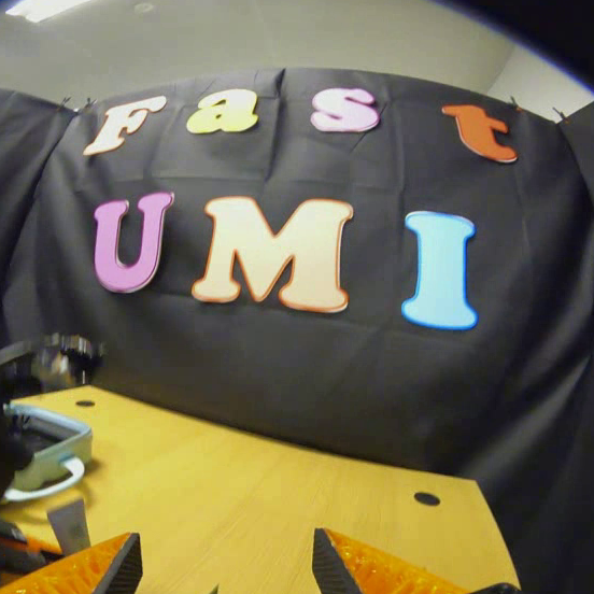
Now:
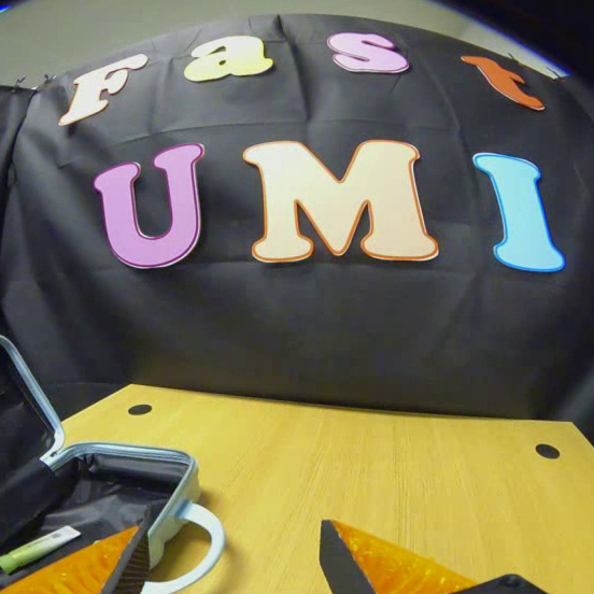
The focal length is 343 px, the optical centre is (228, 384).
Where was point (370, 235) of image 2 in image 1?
[289, 285]
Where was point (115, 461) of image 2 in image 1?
[40, 423]
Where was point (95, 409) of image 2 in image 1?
[51, 396]
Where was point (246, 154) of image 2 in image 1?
[208, 206]
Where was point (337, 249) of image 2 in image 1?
[258, 295]
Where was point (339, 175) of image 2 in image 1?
[275, 231]
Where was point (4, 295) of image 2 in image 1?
[7, 292]
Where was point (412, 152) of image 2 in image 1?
[347, 211]
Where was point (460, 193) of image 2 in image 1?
[382, 250]
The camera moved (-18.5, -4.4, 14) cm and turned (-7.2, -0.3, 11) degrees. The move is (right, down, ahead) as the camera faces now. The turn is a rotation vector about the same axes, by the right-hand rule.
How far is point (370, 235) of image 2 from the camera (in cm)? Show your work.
Match in image 1: (289, 285)
Lens distortion: too large to triangulate
Depth by eye: about 54.8 cm
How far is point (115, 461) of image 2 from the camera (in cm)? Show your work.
Match in image 1: (40, 423)
Lens distortion: too large to triangulate
Depth by eye: about 49.0 cm
